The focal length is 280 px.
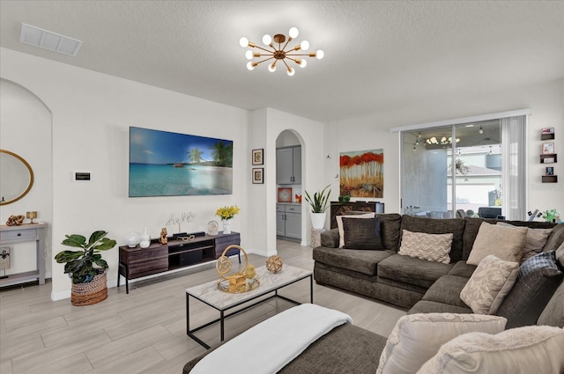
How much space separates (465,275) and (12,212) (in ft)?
17.2

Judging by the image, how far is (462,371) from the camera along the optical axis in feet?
2.13

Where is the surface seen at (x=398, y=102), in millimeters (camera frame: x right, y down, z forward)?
(2059, -1492, 4934)

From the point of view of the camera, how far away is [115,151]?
12.2 feet

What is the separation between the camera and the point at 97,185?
3.54 m

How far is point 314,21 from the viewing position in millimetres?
2500

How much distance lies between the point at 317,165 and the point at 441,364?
5.76 metres

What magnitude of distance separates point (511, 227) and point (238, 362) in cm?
281

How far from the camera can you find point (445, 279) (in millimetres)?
2453

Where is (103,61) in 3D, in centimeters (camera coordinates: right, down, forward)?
(-204, -144, 321)

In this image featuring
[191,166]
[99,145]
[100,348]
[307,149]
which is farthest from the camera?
[307,149]

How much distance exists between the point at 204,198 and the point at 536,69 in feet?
16.2

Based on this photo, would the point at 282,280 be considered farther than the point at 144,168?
No

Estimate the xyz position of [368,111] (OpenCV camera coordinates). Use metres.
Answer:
(1.72, -1.50, 5.55)

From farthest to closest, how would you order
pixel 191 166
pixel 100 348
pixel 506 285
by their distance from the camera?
1. pixel 191 166
2. pixel 100 348
3. pixel 506 285

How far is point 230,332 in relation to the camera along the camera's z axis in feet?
8.05

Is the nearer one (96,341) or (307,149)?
(96,341)

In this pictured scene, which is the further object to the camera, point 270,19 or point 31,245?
point 31,245

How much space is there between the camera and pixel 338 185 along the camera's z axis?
6293 millimetres

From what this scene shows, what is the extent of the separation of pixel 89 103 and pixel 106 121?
0.26 m

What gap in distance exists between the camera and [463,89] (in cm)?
425

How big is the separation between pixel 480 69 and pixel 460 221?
1.95 metres

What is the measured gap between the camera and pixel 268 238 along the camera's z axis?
203 inches
